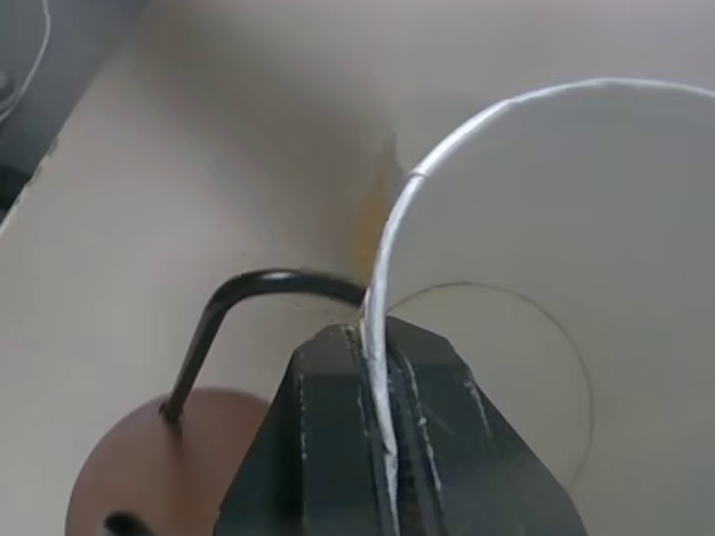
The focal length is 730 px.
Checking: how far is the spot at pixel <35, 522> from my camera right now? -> Approximately 247 millimetres
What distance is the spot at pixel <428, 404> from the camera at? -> Approximately 70 millimetres
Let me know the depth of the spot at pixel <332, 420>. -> Approximately 67 millimetres
